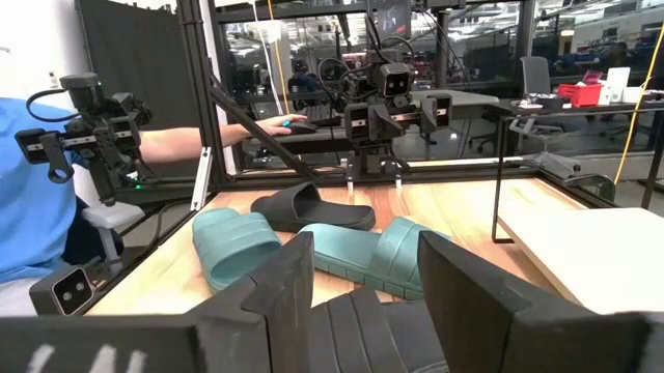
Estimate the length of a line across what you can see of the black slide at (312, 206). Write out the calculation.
Real span ≈ 20.6 cm
Edge pixels: (251, 207), (369, 206)
Span in pixels = sqrt((369 - 251)^2 + (207 - 206)^2) = 118 px
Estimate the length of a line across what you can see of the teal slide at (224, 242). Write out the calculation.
Real span ≈ 9.9 cm
Edge pixels: (199, 259), (264, 217)
Span in pixels = sqrt((264 - 199)^2 + (259 - 217)^2) = 77 px
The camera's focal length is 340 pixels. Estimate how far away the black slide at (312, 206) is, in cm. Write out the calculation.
Depth = focal length * real span / span in pixels = 340 * 20.6 / 118 = 59.4 cm
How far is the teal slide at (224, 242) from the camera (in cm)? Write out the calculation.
Depth = focal length * real span / span in pixels = 340 * 9.9 / 77 = 43.7 cm
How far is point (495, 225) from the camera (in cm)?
49.3
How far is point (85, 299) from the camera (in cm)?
39.0
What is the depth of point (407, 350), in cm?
24.6
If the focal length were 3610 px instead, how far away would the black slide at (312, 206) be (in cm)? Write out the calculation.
Depth = focal length * real span / span in pixels = 3610 * 20.6 / 118 = 630.2 cm
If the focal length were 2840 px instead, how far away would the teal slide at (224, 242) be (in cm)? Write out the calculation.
Depth = focal length * real span / span in pixels = 2840 * 9.9 / 77 = 365.1 cm
